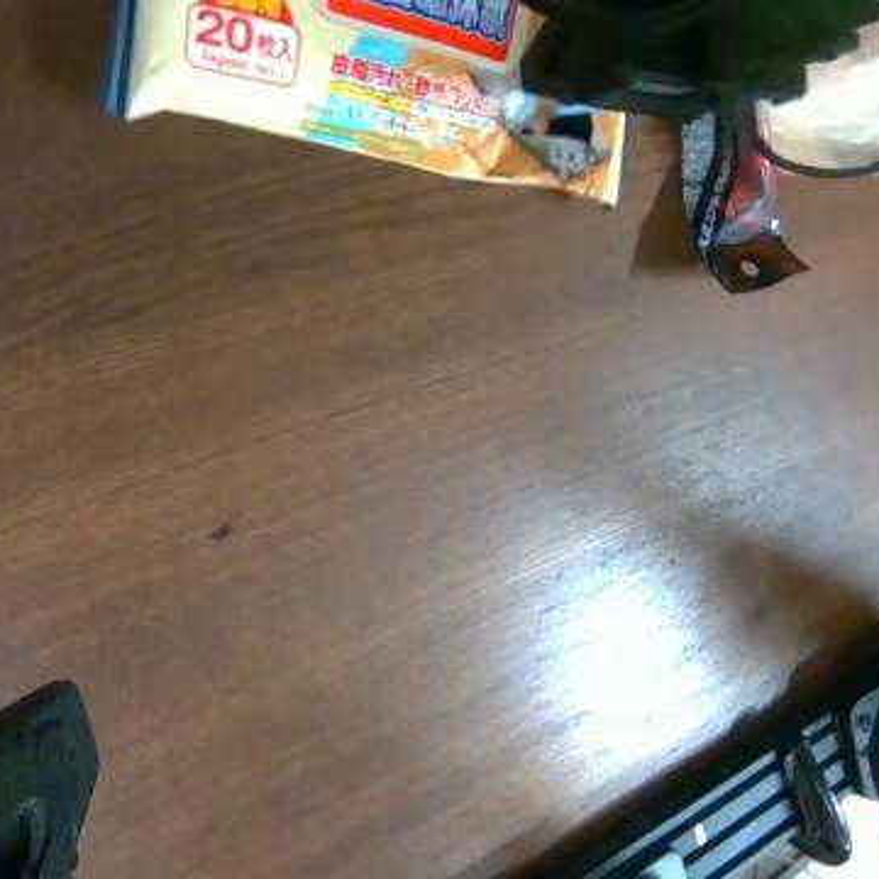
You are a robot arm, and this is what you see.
the packet at (260,64) distance from fingertips ... 270 mm
